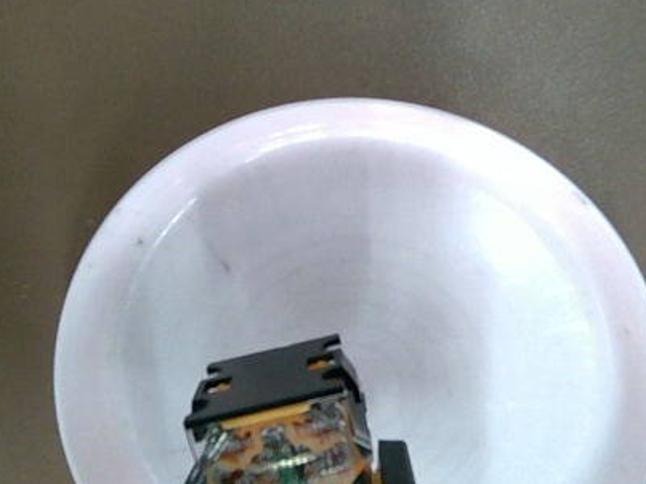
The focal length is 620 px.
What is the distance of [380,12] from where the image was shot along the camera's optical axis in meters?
0.182

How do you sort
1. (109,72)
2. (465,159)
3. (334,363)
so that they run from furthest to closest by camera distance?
(109,72), (465,159), (334,363)

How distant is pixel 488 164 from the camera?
0.173 meters

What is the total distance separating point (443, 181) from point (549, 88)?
0.136ft

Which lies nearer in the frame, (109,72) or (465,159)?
(465,159)

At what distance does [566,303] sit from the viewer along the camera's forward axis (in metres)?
0.183

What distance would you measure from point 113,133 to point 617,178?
0.156 m

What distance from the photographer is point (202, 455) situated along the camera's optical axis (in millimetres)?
129

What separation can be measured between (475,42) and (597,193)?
58mm

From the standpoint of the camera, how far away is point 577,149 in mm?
182

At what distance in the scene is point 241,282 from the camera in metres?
0.199

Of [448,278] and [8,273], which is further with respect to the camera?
[8,273]

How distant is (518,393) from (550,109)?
3.48 inches

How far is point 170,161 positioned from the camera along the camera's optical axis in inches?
7.12

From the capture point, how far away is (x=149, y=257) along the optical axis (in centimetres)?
19.7

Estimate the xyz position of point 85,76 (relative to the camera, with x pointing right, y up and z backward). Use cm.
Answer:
(-7.3, 5.1, -19.6)

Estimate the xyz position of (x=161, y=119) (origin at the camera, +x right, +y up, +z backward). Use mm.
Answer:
(-50, 38, -196)

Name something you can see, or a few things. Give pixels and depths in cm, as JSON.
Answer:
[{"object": "pink plate", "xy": [508, 298], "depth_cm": 18.8}]
